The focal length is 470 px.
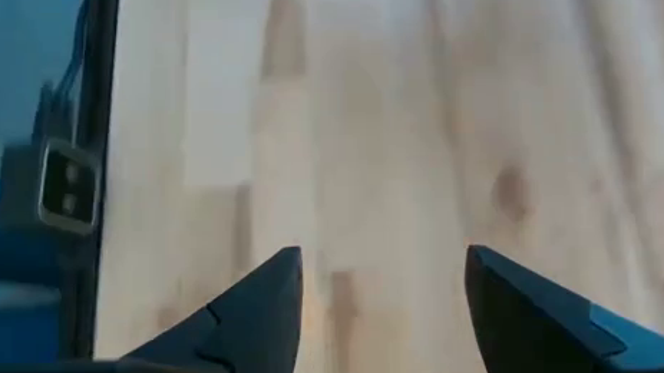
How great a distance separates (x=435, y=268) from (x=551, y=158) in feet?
0.323

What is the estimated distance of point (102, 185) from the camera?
0.975ft

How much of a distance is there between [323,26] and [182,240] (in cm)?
16.7

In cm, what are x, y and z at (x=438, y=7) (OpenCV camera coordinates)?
(7.2, -12.1, 31.2)

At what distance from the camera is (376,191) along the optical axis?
0.280m

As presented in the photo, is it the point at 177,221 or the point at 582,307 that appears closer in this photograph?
the point at 582,307

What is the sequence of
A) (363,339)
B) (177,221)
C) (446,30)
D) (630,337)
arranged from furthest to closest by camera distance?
(446,30)
(177,221)
(363,339)
(630,337)

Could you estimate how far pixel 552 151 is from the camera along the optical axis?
0.911ft

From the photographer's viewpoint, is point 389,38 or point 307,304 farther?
point 389,38

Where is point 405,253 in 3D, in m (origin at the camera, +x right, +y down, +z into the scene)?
(0.043, 0.039, 0.269)

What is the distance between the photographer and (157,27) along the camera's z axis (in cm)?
32.6

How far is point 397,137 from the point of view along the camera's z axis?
0.289m

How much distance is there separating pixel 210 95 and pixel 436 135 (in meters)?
0.149

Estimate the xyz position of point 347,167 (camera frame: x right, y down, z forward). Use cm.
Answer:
(1.0, -1.2, 28.6)

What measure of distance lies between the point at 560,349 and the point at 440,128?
0.233 meters

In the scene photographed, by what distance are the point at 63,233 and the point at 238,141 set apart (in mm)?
111

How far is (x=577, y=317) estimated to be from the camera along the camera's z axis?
0.068 m

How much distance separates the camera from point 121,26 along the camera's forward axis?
32.9 centimetres

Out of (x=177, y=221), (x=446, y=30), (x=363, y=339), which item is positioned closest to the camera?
(x=363, y=339)

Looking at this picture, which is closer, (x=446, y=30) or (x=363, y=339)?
(x=363, y=339)

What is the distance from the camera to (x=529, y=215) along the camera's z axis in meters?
0.268

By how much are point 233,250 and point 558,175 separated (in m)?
0.200

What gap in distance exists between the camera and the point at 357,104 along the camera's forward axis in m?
0.297
